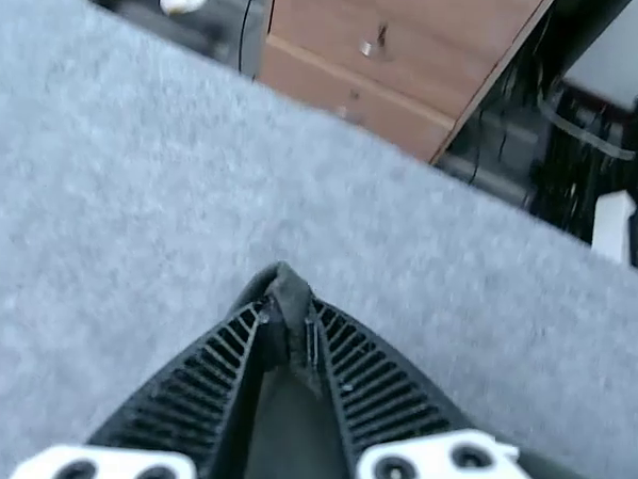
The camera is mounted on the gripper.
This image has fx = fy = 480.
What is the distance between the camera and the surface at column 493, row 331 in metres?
Its depth is about 0.303 metres.
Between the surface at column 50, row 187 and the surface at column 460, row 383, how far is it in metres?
Roughly 0.271 metres in a straight line.
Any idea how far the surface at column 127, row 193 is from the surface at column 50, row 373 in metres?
They're about 0.111 metres apart.
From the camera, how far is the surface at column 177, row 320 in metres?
Roughly 0.273 metres.
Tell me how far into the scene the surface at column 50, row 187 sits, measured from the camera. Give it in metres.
0.293 metres.
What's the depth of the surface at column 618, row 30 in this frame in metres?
I'd estimate 1.227 metres.
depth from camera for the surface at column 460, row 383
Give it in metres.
Maybe 0.286 metres.
